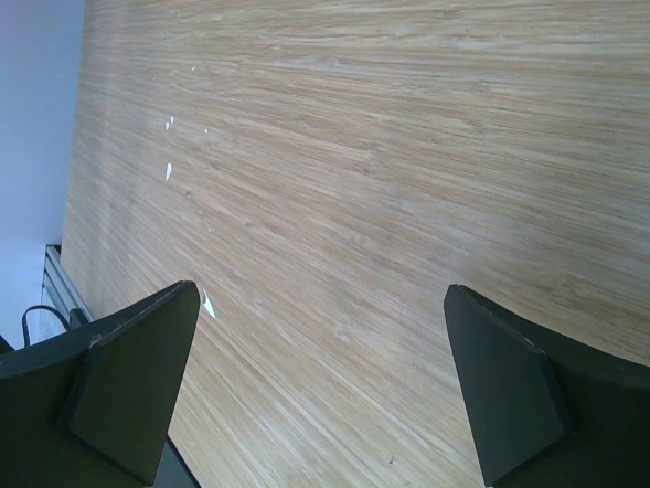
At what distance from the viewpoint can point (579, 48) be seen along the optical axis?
0.15m

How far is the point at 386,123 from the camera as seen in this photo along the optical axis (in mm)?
206

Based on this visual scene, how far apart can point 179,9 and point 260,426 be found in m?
0.35

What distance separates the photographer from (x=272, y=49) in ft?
0.90

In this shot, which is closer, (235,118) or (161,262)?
(235,118)

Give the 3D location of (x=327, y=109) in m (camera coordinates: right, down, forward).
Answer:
(0.001, -0.074, 0.237)

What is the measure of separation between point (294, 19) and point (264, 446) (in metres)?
0.27

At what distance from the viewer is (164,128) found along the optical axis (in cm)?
39.1

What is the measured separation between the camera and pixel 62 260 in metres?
0.66

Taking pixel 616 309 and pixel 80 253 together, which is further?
pixel 80 253

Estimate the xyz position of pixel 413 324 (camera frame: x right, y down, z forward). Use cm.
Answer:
(4.0, 3.6, 19.4)

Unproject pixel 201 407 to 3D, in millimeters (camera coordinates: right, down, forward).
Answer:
(-96, 128, 336)

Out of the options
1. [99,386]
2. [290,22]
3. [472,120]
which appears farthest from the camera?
[290,22]

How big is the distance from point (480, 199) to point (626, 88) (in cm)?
5.9

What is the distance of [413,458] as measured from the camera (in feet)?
0.64

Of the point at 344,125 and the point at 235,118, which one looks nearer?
the point at 344,125

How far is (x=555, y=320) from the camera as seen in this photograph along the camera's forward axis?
0.496ft

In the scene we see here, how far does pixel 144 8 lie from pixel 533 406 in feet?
1.62

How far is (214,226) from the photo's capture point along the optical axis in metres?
0.32

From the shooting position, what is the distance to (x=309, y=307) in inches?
9.65

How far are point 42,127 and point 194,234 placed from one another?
486mm

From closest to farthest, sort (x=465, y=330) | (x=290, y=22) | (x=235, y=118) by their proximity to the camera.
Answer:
(x=465, y=330), (x=290, y=22), (x=235, y=118)

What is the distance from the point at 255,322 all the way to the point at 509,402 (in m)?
0.21
